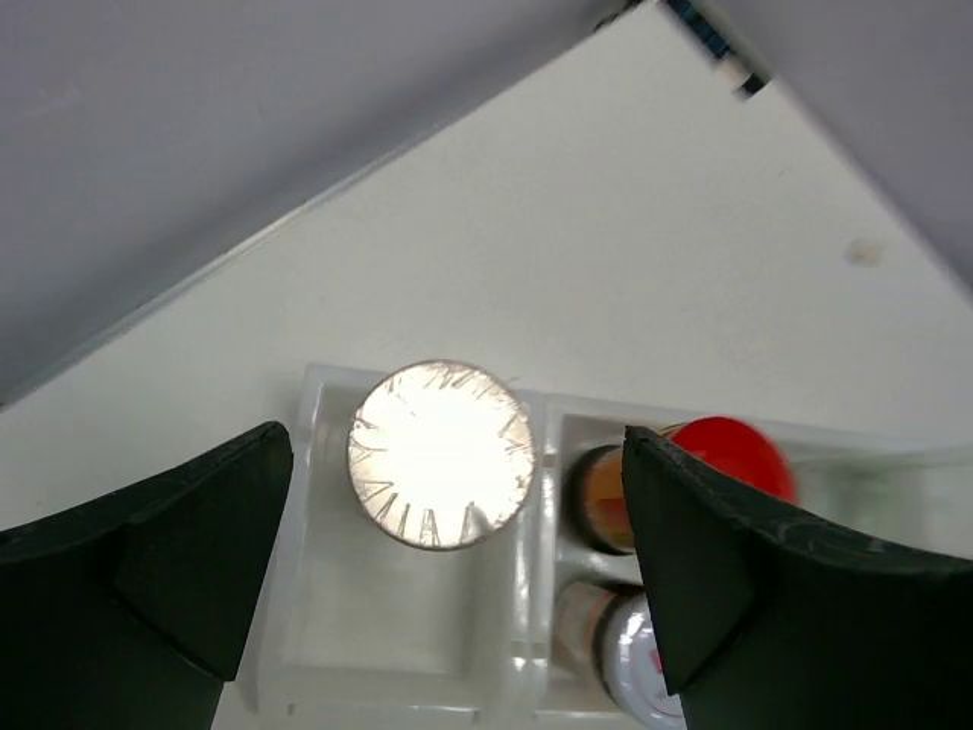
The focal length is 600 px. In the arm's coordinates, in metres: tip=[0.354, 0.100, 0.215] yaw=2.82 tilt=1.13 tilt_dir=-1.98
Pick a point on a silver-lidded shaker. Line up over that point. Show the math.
Silver-lidded shaker: at (443, 452)
Where the gripper would land: (428, 458)
Error right in the image ≈ 0.005 m
Error up in the image ≈ 0.003 m
Image right, in the arm's axes = (cos(yaw), sin(yaw)) = (cos(2.82), sin(2.82)) = (-0.949, 0.316)
Image up, in the arm's axes = (-sin(yaw), cos(yaw)) = (-0.316, -0.949)
Move = error right × image right + error up × image up = 0.005 × (-0.949, 0.316) + 0.003 × (-0.316, -0.949) = (-0.006, -0.001) m
Target = tip + move = (0.354, 0.100) + (-0.006, -0.001) = (0.348, 0.099) m
Length of the move = √((-0.006)² + (-0.001)²) = 0.006 m
Lined up before moving (within 0.02 m)? 0.006 < 0.02, so yes
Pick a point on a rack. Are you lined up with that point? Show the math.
Rack: at (380, 627)
Where the gripper would land: (428, 458)
Error right in the image ≈ -0.007 m
Error up in the image ≈ -0.079 m
Image right, in the arm's axes = (cos(yaw), sin(yaw)) = (cos(2.82), sin(2.82)) = (-0.949, 0.316)
Image up, in the arm's axes = (-sin(yaw), cos(yaw)) = (-0.316, -0.949)
Move = error right × image right + error up × image up = -0.007 × (-0.949, 0.316) + (-0.079) × (-0.316, -0.949) = (0.032, 0.073) m
Target = tip + move = (0.354, 0.100) + (0.032, 0.073) = (0.386, 0.173) m
Length of the move = √(0.032² + 0.073²) = 0.080 m
Lined up (within 0.02 m)? 0.080 ≥ 0.02, so no
